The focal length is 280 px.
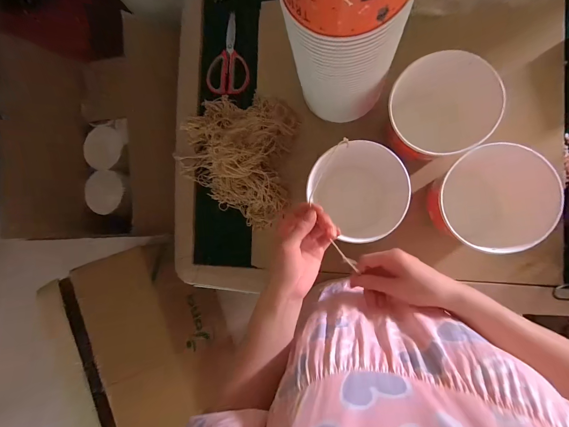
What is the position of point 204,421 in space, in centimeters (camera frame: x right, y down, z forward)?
(-8.5, 22.2, 29.9)

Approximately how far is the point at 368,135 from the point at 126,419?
46.05 inches

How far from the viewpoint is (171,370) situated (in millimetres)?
1046

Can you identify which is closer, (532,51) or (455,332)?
(455,332)

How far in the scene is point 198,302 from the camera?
1149 mm

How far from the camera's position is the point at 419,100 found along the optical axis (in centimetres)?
50.2

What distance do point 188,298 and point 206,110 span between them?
2.604 feet

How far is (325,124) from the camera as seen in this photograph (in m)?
0.654

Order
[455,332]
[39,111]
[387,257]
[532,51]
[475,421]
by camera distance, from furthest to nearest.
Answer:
[39,111] → [532,51] → [387,257] → [455,332] → [475,421]

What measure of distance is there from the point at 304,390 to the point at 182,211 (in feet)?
1.620

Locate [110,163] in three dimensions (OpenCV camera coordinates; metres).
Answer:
(-0.673, -0.196, 1.087)

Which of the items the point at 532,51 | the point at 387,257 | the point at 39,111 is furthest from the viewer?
the point at 39,111

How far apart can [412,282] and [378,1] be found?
12.40 inches

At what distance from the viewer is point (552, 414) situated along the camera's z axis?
0.218 metres

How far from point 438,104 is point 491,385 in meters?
0.430

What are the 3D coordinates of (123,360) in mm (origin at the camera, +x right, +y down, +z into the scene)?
(-560, 511, 976)

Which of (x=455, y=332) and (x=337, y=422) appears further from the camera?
(x=455, y=332)

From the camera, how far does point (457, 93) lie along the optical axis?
463 mm

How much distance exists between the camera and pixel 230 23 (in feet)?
2.103

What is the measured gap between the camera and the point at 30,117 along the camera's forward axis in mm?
881

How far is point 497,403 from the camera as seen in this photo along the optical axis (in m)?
0.224

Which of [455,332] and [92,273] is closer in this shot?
[455,332]

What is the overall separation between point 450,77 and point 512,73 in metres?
0.211
